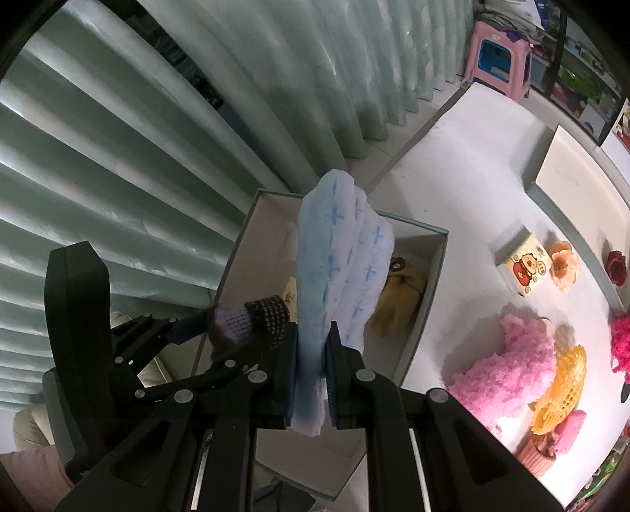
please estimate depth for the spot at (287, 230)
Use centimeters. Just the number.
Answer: 33.5
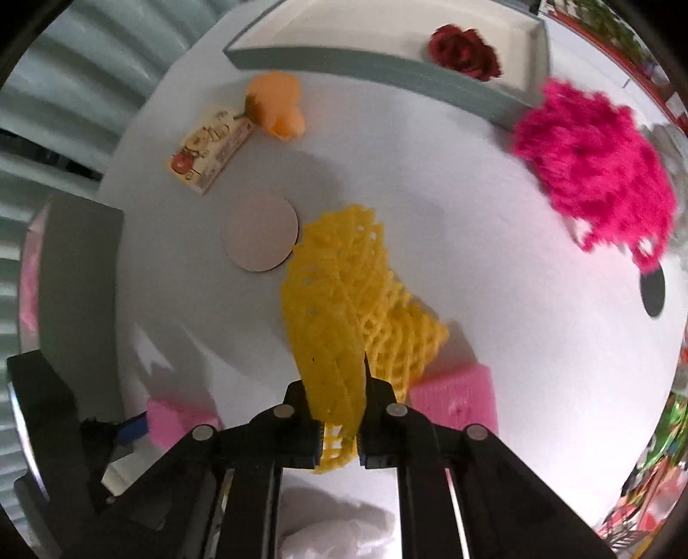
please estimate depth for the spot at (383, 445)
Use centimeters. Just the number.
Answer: 6.8
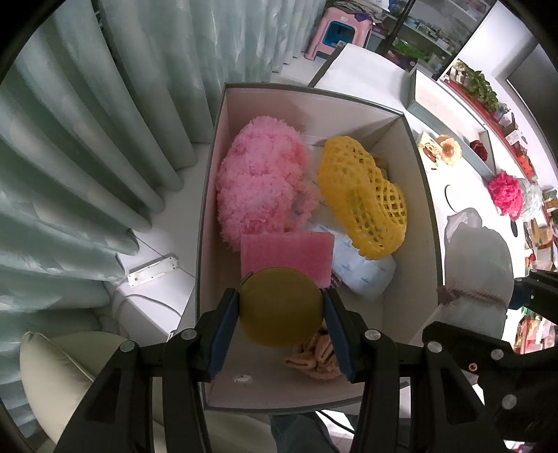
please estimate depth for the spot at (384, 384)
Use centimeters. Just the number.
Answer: 4.8
